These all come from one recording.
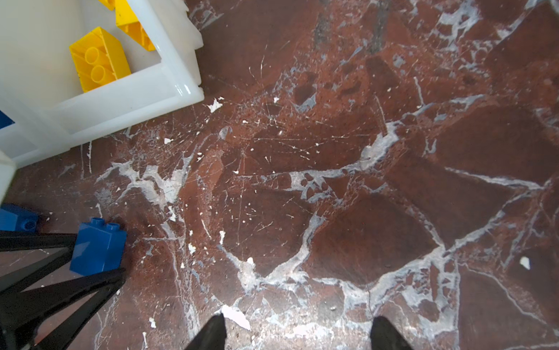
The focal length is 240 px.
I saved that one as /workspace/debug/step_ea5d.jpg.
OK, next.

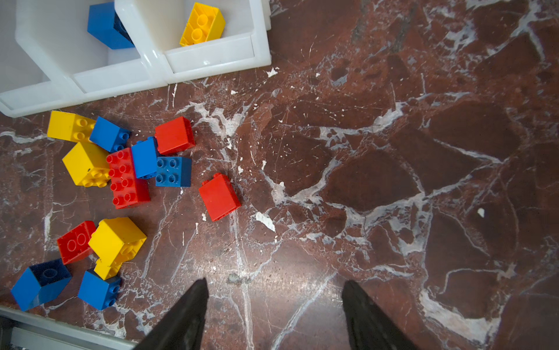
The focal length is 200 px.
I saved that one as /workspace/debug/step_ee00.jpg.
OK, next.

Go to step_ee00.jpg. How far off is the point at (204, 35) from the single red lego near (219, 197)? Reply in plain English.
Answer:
That's roughly 171 millimeters.
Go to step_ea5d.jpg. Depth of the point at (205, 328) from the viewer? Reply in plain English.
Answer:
Roughly 84 millimeters from the viewpoint.
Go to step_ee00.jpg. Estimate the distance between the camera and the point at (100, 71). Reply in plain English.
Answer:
It's roughly 218 millimeters from the lens.
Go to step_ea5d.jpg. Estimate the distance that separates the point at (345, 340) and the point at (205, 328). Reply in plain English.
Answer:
Estimated: 124 millimeters.
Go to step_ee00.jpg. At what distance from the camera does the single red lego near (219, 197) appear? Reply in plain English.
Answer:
213 millimeters from the camera.
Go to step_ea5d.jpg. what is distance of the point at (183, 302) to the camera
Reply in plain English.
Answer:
Around 197 millimeters.
